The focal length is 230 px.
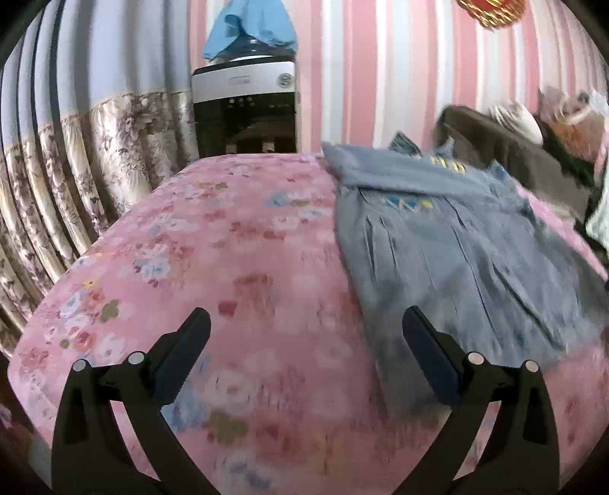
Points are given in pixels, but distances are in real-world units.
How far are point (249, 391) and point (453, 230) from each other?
0.29 m

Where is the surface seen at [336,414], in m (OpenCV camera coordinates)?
(0.020, 0.104, 0.116)

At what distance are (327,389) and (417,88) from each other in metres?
1.14

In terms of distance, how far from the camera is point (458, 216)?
297mm

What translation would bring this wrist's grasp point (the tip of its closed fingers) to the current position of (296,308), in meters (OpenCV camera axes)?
(-0.006, 0.018, 0.058)

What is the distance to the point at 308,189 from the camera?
1.283 ft

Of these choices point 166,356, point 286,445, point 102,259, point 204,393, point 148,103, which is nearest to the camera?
point 166,356

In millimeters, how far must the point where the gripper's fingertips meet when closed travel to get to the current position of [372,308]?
68

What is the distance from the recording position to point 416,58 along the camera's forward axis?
27.77 inches

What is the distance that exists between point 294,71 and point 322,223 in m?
0.56

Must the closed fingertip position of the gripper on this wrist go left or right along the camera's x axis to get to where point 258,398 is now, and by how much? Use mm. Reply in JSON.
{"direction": "left", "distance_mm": 29}

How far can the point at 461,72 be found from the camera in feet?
2.27

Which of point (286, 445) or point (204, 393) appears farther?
point (204, 393)

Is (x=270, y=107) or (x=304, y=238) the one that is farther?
(x=270, y=107)

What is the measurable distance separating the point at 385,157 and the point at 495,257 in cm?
26.4

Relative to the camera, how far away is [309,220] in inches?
12.00

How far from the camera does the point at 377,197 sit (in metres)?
0.35

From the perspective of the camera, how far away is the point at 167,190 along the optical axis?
41.1 centimetres

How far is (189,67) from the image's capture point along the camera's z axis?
75.2cm

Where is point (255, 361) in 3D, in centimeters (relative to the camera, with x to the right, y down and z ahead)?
(-3.4, 8.2, 14.8)

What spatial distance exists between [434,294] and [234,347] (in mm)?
165

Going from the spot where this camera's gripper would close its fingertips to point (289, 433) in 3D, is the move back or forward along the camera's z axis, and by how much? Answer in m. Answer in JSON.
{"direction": "back", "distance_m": 0.025}

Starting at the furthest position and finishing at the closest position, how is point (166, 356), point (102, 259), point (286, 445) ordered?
point (102, 259)
point (286, 445)
point (166, 356)

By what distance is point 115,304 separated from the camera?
0.581ft

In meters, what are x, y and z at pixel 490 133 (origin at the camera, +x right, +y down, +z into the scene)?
(0.623, -0.371, 0.537)

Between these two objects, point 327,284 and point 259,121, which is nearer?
point 327,284

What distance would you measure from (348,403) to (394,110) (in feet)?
3.59
